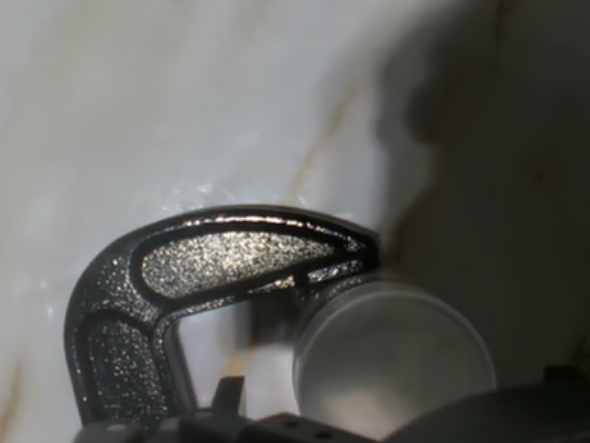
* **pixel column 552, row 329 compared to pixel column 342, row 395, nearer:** Pixel column 342, row 395
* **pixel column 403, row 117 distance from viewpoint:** 302 mm
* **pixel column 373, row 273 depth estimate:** 289 mm
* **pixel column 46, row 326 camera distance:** 302 mm
